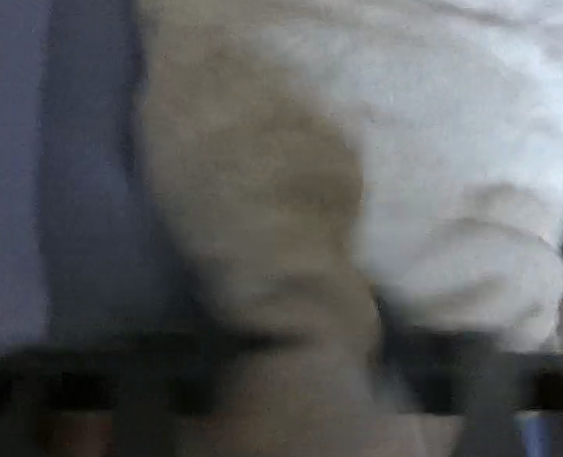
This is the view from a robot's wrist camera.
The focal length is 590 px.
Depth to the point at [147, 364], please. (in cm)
9.0 centimeters
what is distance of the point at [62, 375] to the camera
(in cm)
8.5 centimeters
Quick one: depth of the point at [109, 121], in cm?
13.1 centimeters
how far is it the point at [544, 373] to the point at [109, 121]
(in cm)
10.5 centimeters
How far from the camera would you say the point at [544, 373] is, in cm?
8.3 centimeters
